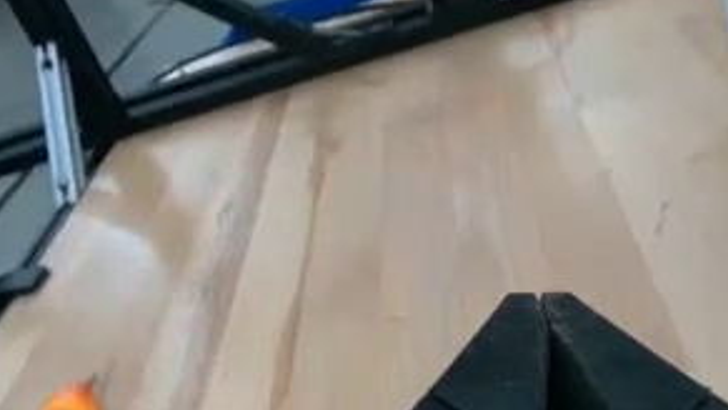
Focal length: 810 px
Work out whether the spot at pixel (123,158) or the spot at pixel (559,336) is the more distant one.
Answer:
The spot at pixel (123,158)
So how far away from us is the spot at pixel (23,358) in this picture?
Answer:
20.8 inches
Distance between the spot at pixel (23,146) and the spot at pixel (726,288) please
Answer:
27.8 inches
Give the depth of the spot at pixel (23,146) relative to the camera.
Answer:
33.2 inches
